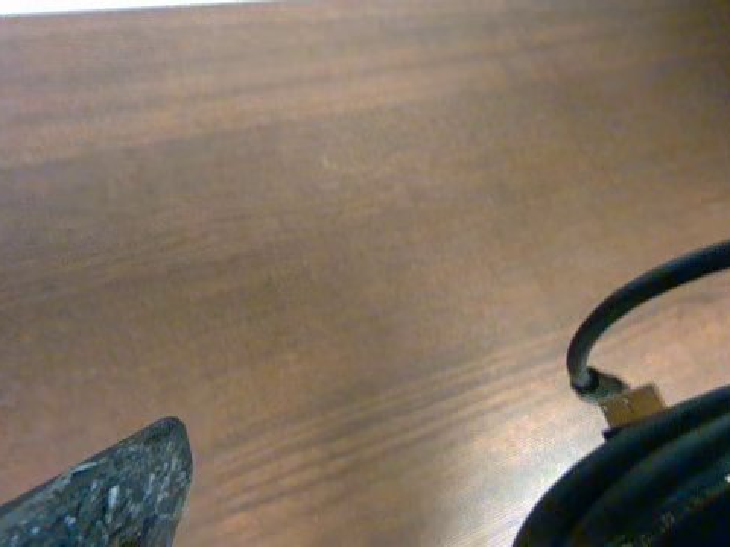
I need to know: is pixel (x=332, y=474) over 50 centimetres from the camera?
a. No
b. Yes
a
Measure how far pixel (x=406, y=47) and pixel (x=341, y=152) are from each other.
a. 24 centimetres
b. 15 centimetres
b
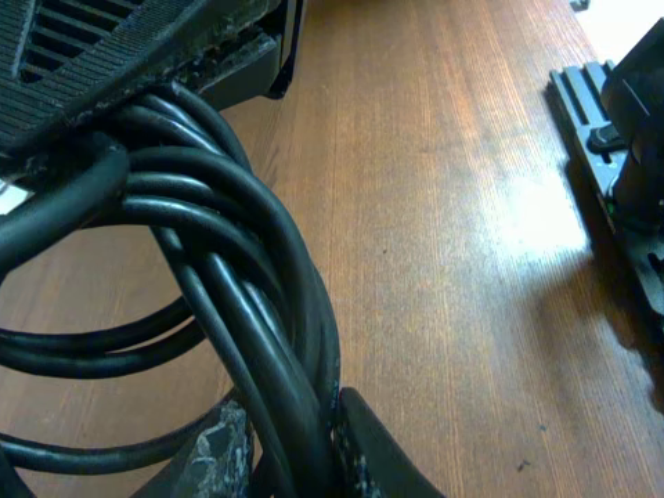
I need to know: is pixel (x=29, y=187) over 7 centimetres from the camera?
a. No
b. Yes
b
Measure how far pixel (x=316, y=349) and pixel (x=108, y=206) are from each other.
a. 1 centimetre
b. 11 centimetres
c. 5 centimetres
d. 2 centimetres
c
